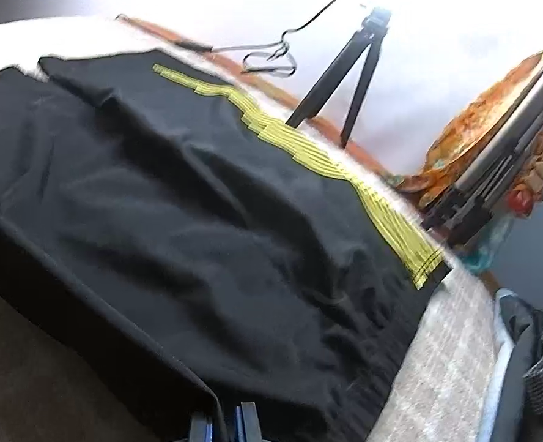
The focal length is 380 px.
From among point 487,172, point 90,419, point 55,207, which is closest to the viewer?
point 90,419

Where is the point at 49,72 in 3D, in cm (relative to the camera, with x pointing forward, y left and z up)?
(35.1, 23.5, 18.1)

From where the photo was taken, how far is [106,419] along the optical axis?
14.7 cm

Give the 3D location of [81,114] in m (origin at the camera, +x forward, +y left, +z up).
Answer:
(0.317, 0.171, 0.109)

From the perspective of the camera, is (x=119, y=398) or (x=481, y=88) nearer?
(x=119, y=398)

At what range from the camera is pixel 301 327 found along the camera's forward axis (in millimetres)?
226

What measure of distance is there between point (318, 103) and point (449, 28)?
202mm

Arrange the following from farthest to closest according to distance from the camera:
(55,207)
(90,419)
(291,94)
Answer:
(291,94) → (55,207) → (90,419)

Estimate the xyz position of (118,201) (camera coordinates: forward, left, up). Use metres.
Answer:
(0.243, 0.102, 0.016)

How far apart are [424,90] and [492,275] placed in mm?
259

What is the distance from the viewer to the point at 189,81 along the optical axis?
1.489 ft

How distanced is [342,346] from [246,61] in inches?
20.07

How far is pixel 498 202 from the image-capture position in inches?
15.98

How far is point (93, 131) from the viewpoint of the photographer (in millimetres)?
299

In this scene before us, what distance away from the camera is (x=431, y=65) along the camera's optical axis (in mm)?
450

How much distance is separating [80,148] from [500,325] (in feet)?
1.468

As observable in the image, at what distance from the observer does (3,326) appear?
0.158 m

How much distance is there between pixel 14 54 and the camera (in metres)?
0.402

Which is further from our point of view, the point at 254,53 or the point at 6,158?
the point at 254,53

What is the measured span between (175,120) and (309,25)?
12.20 inches

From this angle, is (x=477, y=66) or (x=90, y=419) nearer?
(x=90, y=419)

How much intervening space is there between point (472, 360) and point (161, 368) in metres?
0.315

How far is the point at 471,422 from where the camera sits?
252mm
